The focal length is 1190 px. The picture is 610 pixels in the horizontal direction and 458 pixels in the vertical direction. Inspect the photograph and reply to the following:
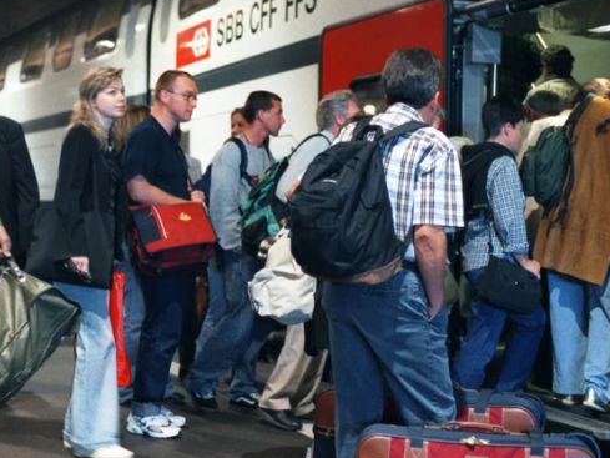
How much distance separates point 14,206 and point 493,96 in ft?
7.97

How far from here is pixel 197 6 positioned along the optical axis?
31.7ft

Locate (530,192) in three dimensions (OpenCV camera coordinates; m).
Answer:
(1.12, -0.18, 6.01)

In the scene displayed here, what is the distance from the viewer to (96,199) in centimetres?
520

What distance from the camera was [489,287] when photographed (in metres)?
5.64

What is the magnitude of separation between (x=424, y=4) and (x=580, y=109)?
0.97 meters

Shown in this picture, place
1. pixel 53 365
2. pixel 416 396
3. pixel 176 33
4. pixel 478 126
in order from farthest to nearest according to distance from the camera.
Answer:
pixel 176 33 → pixel 53 365 → pixel 478 126 → pixel 416 396

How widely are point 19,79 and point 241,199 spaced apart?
9649 mm

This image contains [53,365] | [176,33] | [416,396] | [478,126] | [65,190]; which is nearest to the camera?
[416,396]

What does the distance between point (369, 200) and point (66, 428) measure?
2.36 metres

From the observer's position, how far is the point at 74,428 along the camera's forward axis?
210 inches

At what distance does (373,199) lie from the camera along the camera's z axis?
12.3 ft

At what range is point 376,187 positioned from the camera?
3769mm

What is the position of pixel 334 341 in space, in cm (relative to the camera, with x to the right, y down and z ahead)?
(10, 38, 404)

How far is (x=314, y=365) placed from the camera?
6.56 metres

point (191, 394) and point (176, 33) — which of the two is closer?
point (191, 394)

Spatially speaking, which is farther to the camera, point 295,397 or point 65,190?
point 295,397

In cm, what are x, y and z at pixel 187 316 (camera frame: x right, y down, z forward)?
(-72, 53, 722)

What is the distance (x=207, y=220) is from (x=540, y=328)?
5.65ft

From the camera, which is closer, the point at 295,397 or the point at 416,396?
the point at 416,396

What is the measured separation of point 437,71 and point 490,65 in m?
2.32

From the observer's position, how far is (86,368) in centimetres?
521

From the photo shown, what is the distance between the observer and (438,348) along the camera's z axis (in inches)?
154
